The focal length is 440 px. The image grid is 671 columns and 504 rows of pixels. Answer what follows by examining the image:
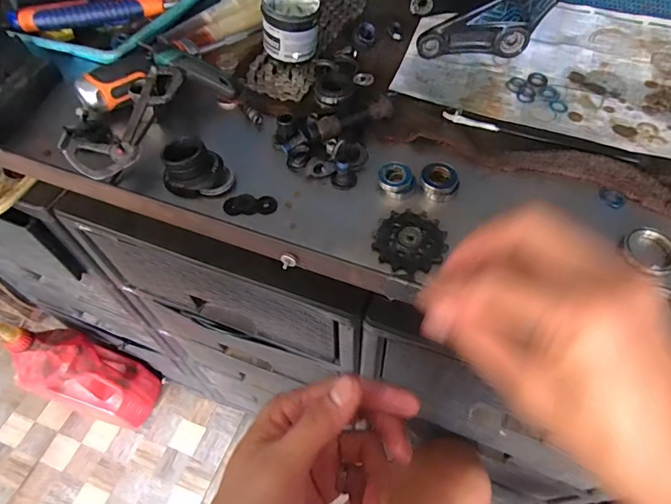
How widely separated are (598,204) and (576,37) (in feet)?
0.737

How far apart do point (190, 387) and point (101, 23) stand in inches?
35.89

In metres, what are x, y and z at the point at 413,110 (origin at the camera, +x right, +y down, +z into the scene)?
(0.071, -0.127, 0.396)

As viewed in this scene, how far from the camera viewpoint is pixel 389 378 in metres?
0.516

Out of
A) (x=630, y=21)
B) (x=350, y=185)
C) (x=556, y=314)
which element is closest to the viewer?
(x=556, y=314)

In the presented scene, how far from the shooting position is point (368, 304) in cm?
42.7

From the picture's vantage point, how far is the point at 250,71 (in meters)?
0.442

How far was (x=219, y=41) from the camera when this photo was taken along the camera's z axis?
18.16 inches

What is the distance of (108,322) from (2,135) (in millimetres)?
608

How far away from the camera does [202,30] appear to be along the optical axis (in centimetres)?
45.8

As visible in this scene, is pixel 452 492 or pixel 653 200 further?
pixel 452 492

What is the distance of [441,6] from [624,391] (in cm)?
44.3

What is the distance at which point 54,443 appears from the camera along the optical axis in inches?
42.87

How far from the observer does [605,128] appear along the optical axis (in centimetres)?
39.2

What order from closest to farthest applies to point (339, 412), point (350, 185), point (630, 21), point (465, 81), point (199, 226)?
1. point (339, 412)
2. point (199, 226)
3. point (350, 185)
4. point (465, 81)
5. point (630, 21)

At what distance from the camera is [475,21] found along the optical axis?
42.3 cm

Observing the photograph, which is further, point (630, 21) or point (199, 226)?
point (630, 21)

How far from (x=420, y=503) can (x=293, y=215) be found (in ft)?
1.243

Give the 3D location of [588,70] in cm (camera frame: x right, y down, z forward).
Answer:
(25.5, -18.2, 43.7)

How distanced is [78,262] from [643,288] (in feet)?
2.118

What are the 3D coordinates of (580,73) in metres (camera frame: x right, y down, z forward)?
(0.245, -0.178, 0.433)

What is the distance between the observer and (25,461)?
1064 millimetres
